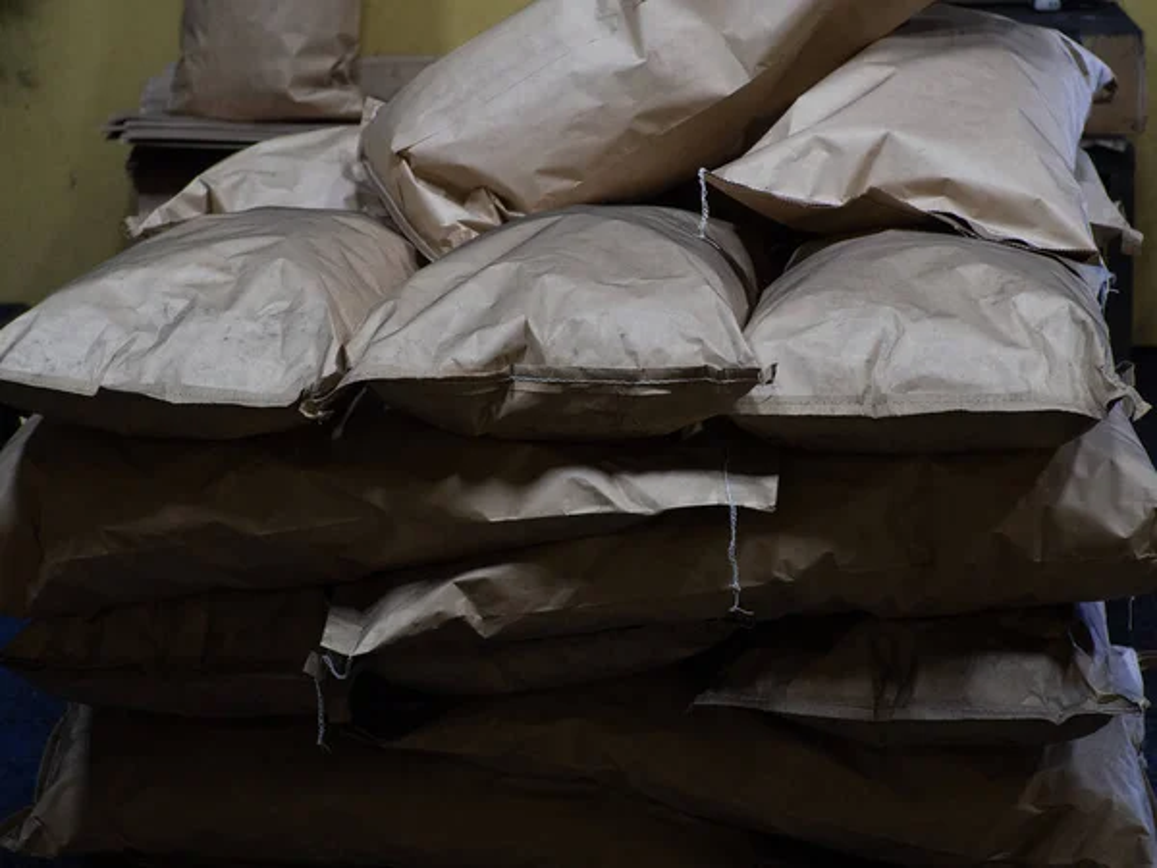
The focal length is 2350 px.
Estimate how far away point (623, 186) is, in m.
2.742
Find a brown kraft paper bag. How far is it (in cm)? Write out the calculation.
Location: (940, 678)
Edges: (697, 701), (1140, 678)
Apparent size = √((1140 − 697)² + (701 − 678)²) = 444 px
Actual size ≈ 45.0 cm
Distance from the camera = focal length × actual size ÷ apparent size = 2350 × 45.0 ÷ 444 = 238.2 cm
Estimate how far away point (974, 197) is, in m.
2.512
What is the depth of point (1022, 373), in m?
2.245
